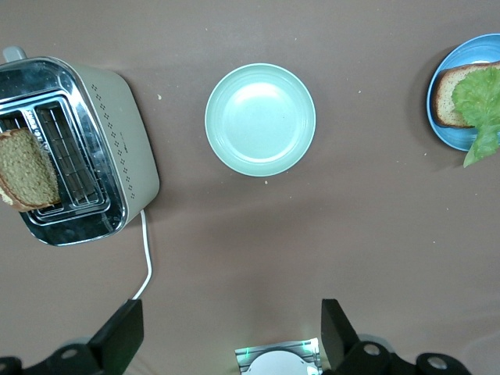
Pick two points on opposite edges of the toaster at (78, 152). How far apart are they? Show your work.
Physical size ≈ 24.1 cm
Edges: (56, 59), (99, 238)
Size in the image = √((99 − 56)² + (238 − 59)²) = 184 px
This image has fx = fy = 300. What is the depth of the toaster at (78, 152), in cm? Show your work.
Distance = focal length × physical size / size in the image = 300 × 24.1 / 184 = 39.3 cm
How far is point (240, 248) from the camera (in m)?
0.64
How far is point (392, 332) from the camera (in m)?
0.70
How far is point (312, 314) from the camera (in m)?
0.69
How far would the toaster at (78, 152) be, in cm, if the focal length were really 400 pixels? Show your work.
Distance = focal length × physical size / size in the image = 400 × 24.1 / 184 = 52.4 cm
